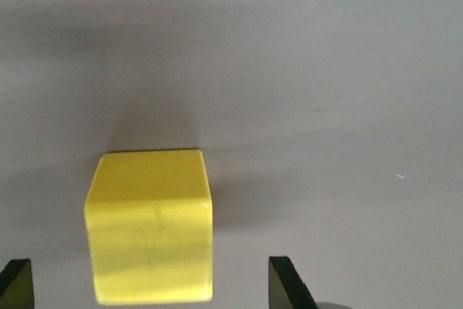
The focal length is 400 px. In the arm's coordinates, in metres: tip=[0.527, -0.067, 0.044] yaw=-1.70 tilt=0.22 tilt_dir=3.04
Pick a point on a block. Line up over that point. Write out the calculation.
Block: at (151, 226)
Spot straight below the gripper: (151, 264)
Error right in the image ≈ 0.001 m
Error up in the image ≈ 0.019 m
Image right, in the arm's axes = (cos(yaw), sin(yaw)) = (cos(-1.70), sin(-1.70)) = (-0.129, -0.992)
Image up, in the arm's axes = (-sin(yaw), cos(yaw)) = (0.992, -0.129)
Move = error right * image right + error up * image up = 0.001 * (-0.129, -0.992) + 0.019 * (0.992, -0.129) = (0.019, -0.003) m
Target = tip + move = (0.527, -0.067) + (0.019, -0.003) = (0.546, -0.070) m
Distance to move = sqrt(0.019^2 + (-0.003)^2) = 0.019 m
Lined up to begin with (within 0.02 m)? 0.019 < 0.02, so yes
